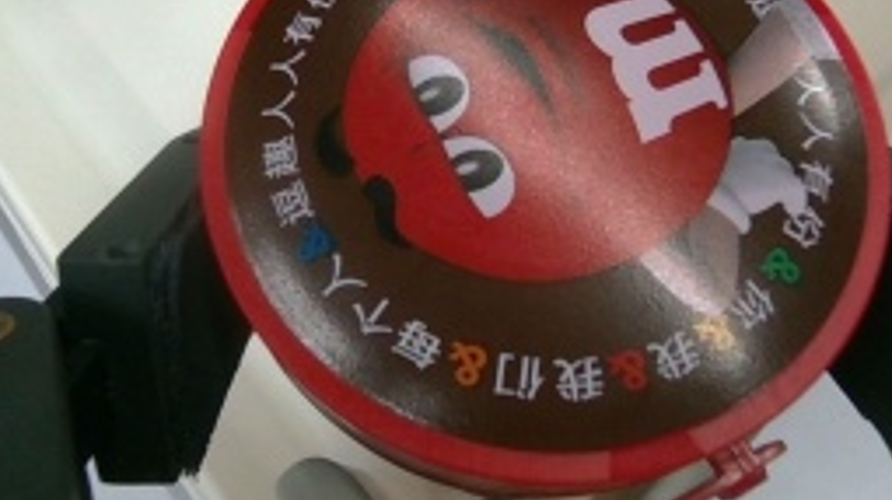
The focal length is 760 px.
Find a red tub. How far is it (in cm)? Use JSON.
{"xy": [540, 176], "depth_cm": 6.9}
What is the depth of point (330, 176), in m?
0.07
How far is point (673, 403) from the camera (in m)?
0.06
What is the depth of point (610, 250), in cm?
6.7
